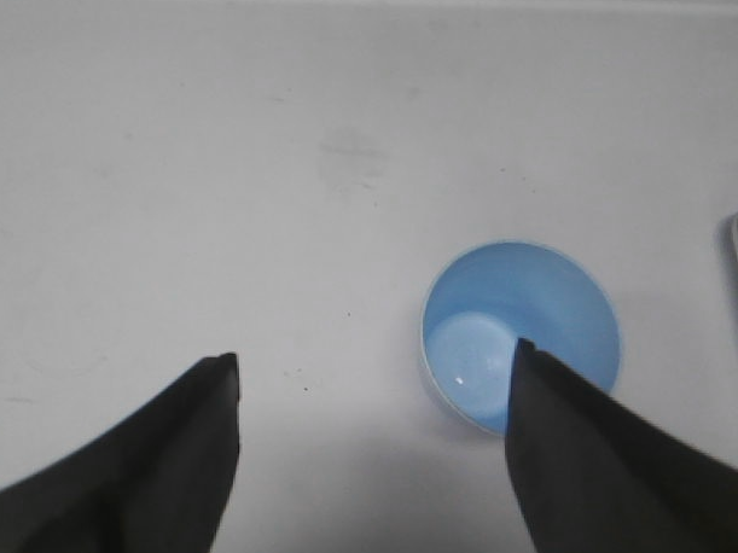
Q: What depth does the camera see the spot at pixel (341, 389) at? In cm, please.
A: about 29.3 centimeters
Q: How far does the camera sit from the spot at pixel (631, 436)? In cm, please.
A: about 8.5 centimeters
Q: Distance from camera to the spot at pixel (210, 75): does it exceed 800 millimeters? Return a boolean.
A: false
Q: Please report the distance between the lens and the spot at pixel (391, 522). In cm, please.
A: about 27.6 centimeters
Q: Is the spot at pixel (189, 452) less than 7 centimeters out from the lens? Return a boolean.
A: false
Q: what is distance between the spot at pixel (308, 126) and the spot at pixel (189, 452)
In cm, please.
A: about 26.8 centimeters
